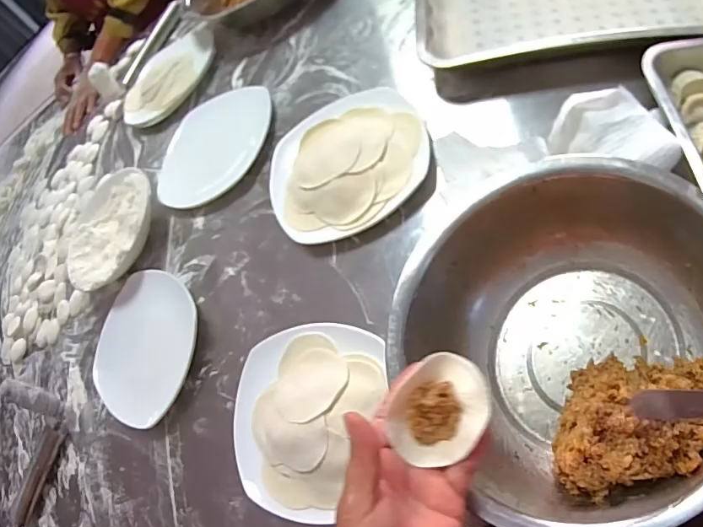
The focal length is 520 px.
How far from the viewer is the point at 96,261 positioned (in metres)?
0.648

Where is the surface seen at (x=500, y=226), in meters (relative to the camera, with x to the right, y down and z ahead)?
(0.119, -0.031, 0.405)

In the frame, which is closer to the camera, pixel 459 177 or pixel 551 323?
pixel 551 323

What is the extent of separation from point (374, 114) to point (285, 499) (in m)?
0.401

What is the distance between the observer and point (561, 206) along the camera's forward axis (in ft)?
1.290

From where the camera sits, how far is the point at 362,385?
43.9 centimetres

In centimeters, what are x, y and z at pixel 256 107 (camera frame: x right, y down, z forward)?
(-12.9, -19.8, 63.3)

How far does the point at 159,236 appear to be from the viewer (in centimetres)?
65.3

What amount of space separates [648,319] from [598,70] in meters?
0.278

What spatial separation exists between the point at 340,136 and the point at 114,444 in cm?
44.8

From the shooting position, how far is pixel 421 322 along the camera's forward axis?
0.388m

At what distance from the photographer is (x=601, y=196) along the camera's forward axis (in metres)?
0.378

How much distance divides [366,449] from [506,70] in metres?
0.434

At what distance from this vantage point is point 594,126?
419 mm

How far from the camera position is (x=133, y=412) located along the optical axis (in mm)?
556

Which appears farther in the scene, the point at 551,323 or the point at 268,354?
the point at 268,354

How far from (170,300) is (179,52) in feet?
1.446

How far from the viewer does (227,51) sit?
0.753m

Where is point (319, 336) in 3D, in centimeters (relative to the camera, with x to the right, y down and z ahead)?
(-3.1, 6.8, 48.8)

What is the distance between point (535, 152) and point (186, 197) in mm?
424
